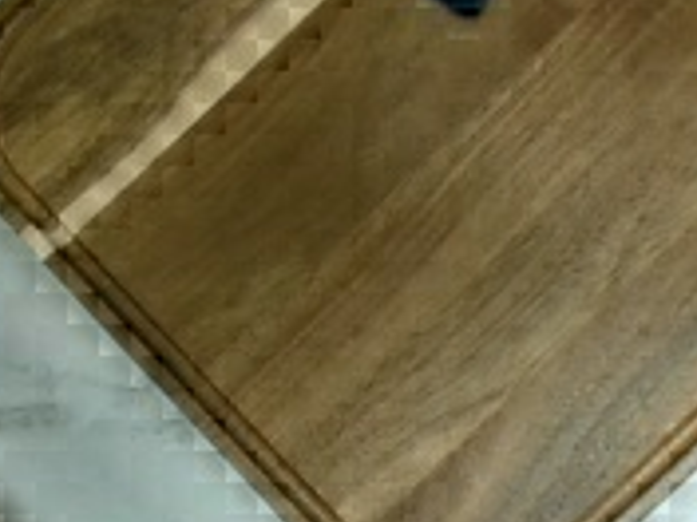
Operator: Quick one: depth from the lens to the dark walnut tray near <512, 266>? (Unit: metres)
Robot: 0.450 m.
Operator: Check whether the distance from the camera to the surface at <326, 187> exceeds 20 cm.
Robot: yes
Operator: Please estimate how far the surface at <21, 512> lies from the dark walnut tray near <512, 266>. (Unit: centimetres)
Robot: They're about 21.1 cm apart.
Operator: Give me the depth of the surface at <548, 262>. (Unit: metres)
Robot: Looks like 0.449 m.
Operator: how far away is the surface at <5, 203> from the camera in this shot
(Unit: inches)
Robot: The depth is 19.0 in.
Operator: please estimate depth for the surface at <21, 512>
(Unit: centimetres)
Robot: Estimated at 47.5 cm.
